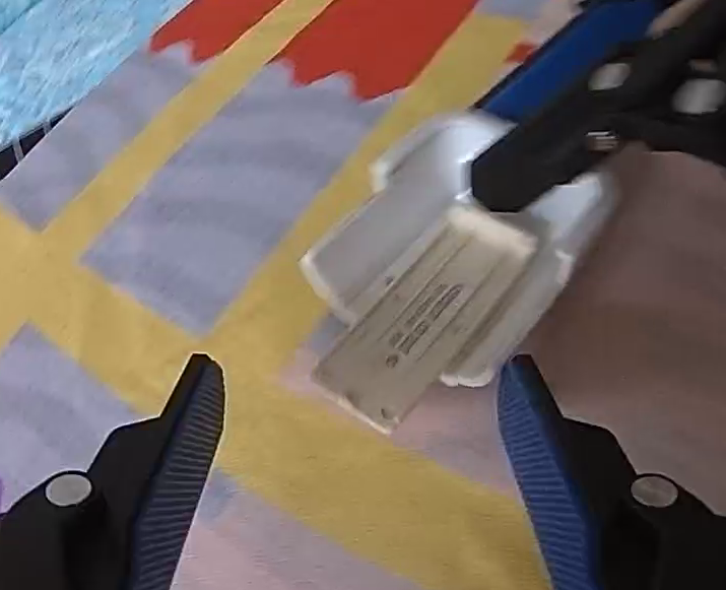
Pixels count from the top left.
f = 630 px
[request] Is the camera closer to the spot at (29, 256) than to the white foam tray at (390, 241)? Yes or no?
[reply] no
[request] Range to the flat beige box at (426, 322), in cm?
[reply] 13.5 cm
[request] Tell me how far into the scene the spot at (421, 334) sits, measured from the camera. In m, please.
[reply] 0.134 m
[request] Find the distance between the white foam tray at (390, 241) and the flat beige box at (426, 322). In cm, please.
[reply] 2.4 cm
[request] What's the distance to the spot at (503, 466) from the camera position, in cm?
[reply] 12.7 cm
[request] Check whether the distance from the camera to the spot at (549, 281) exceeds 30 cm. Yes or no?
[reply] no
